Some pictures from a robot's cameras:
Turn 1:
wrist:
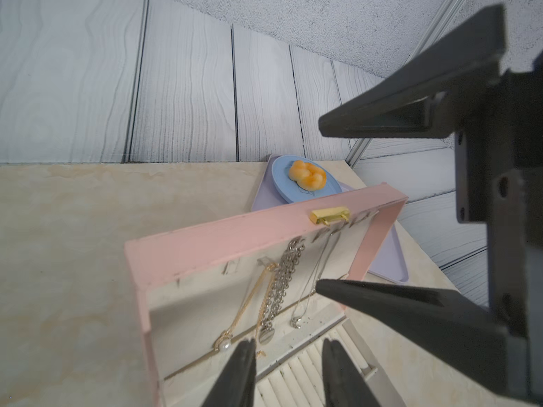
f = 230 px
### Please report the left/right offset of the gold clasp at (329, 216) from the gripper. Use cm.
right by 3.2

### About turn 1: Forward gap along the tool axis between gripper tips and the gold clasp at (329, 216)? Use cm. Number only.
7.5

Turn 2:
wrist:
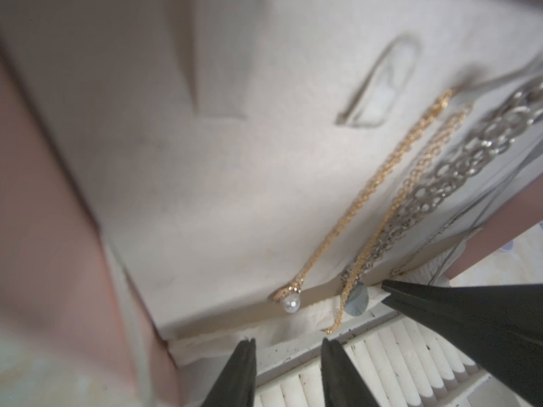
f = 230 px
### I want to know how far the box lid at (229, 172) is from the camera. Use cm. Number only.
4.7

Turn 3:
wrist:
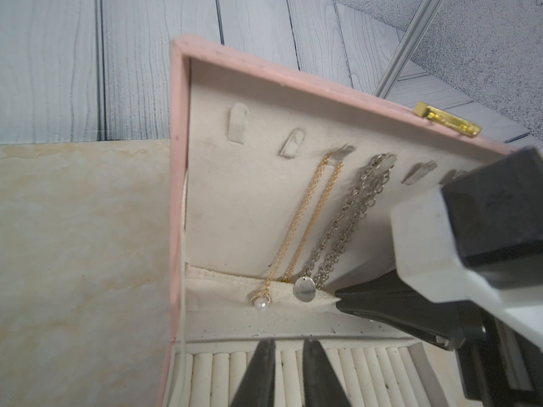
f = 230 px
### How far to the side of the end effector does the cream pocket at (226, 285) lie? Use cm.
left by 3.9

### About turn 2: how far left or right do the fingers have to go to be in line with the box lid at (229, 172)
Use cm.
left by 1.1

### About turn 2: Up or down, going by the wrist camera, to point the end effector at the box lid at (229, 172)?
up

